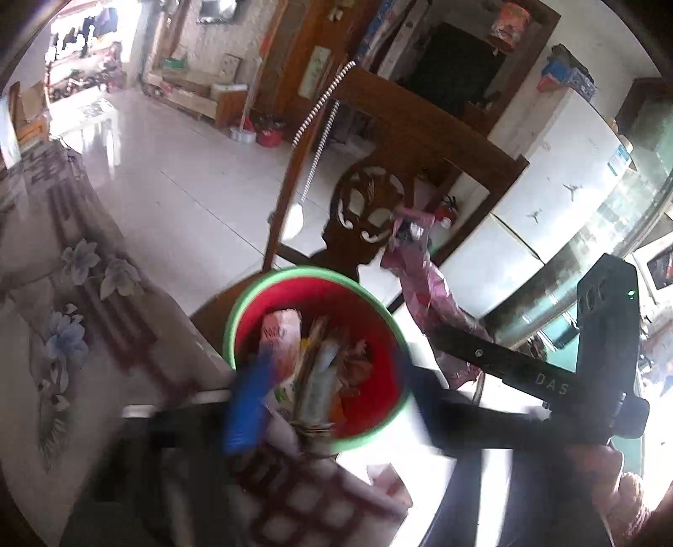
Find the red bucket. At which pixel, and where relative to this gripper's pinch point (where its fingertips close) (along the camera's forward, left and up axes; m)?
(229, 327), offset (0.141, 0.121, -0.015)

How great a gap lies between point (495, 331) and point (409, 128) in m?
1.528

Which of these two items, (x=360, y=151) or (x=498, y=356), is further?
(x=360, y=151)

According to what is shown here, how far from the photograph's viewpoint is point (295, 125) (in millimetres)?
1916

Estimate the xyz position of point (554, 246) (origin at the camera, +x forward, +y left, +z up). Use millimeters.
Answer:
(986, -1137, 194)

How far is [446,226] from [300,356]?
1386mm

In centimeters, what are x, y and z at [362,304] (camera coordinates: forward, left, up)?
(39.3, -3.9, -3.1)

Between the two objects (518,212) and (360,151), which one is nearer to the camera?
(518,212)

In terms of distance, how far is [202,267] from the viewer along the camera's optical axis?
105.4 centimetres

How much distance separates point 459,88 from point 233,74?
2625 millimetres

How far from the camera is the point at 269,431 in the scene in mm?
163

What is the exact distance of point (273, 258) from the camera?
2.145 feet

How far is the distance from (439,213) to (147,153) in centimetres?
219.7

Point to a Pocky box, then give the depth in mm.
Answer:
(279, 337), 360 mm

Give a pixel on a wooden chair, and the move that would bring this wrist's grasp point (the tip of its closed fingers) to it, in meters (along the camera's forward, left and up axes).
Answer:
(421,113), offset (0.239, -0.150, 0.336)

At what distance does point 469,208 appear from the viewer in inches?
57.81

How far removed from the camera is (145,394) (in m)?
0.140

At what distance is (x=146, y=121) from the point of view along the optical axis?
165.2 centimetres

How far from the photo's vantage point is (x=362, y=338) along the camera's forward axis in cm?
41.4

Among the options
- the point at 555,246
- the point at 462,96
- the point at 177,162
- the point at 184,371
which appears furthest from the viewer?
the point at 462,96
